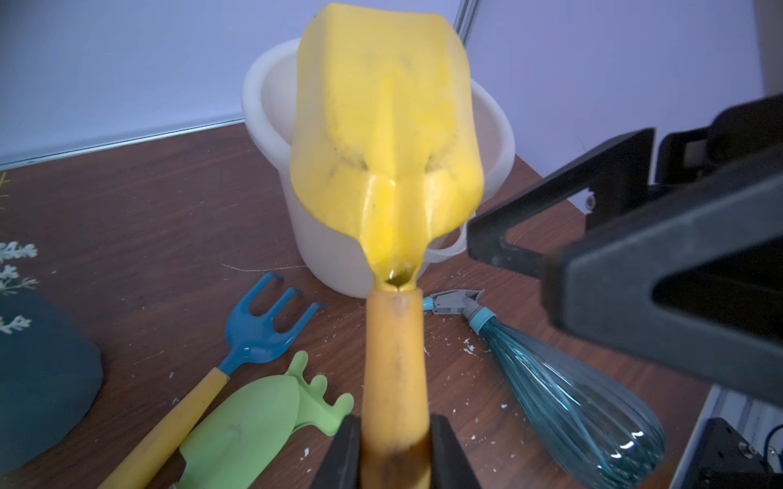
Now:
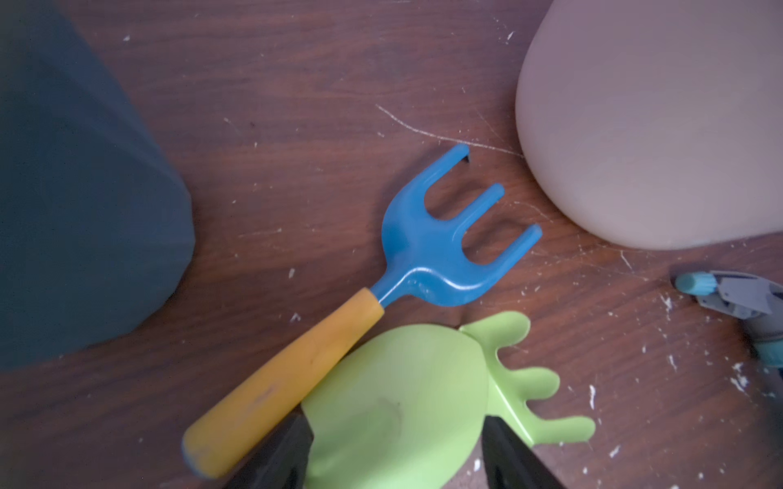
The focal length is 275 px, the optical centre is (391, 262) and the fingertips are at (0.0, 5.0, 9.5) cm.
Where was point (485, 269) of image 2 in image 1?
[287, 335]
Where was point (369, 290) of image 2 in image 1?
[217, 368]
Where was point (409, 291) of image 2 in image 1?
[244, 361]
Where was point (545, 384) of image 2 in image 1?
[321, 385]
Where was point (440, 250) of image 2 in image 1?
[260, 333]
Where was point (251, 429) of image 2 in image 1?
[141, 473]
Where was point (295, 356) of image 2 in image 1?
[168, 420]
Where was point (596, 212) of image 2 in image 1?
[349, 286]
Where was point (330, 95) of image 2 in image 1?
[191, 267]
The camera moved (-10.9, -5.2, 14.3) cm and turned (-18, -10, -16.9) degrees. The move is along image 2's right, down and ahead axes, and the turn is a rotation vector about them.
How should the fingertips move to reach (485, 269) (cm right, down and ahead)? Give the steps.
In image 1: (287, 335)
Lens distortion: small
Corrected for the turn = (287, 335) rotated by (18, 10, 16.9) degrees = (337, 222)
Disparity in x = 337 - 485 = -148 px
Pixels from centre = 337 - 391 = -54 px
Depth = (focal length · move right - pixels from centre · move ahead) / disparity = (275 · (-10.9) - (-54) · 14.3) / (-148) = (-2997.5 - (-772.2)) / (-148) = -2225.3 / (-148) = 15.0 cm
Right of the camera = (x - centre x) · depth / focal length = (485 - 391) · 15.0 / 275 = 5.1 cm
Down from the camera = (y - centre y) · depth / focal length = (269 - 262) · 15.0 / 275 = 0.4 cm
Offset = (right, down, depth) - fingertips = (5.1, 0.4, 15.0) - (0.0, 5.0, 9.5) = (5.1, -4.6, 5.5) cm
Between the fingers? no
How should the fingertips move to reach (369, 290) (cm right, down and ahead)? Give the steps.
In image 1: (217, 368)
Lens distortion: small
Corrected for the turn = (217, 368) rotated by (18, 10, 16.9) degrees = (275, 232)
Disparity in x = 275 - 369 = -94 px
Pixels from centre = 275 - 391 = -116 px
Depth = (focal length · move right - pixels from centre · move ahead) / disparity = (275 · (-10.9) - (-116) · 14.3) / (-94) = (-2997.5 - (-1658.8)) / (-94) = -1338.7 / (-94) = 14.2 cm
Right of the camera = (x - centre x) · depth / focal length = (369 - 391) · 14.2 / 275 = -1.1 cm
Down from the camera = (y - centre y) · depth / focal length = (290 - 262) · 14.2 / 275 = 1.4 cm
Offset = (right, down, depth) - fingertips = (-1.1, 1.4, 14.2) - (0.0, 5.0, 9.5) = (-1.1, -3.6, 4.7) cm
Between the fingers? no
